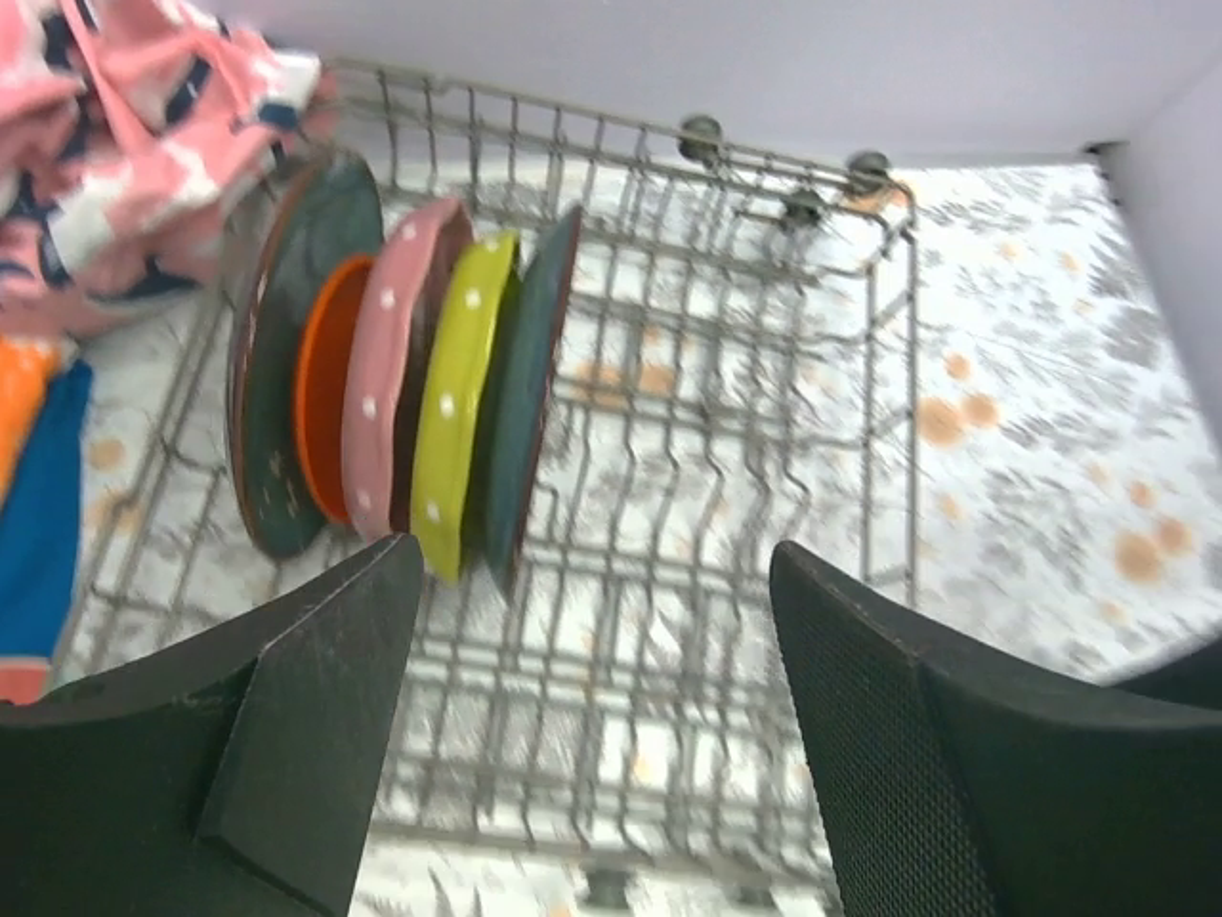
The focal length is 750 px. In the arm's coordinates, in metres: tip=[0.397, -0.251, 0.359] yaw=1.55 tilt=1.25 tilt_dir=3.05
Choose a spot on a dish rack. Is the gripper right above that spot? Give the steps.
Dish rack: at (802, 459)
Spot straight below the gripper: (489, 689)
Gap right in the image: about 0.216 m
Gap up in the image: about 0.164 m
Image right, in the arm's axes = (cos(yaw), sin(yaw)) = (cos(1.55), sin(1.55)) = (0.021, 1.000)
Image up, in the arm's axes = (-sin(yaw), cos(yaw)) = (-1.000, 0.021)
Move = gap right * image right + gap up * image up = 0.216 * (0.021, 1.000) + 0.164 * (-1.000, 0.021) = (-0.159, 0.219) m
Goal = tip + move = (0.397, -0.251) + (-0.159, 0.219) = (0.238, -0.032) m
Distance to move = sqrt((-0.159)^2 + 0.219^2) = 0.271 m
Lined up (within 0.02 m)? 0.271 >= 0.02, so no
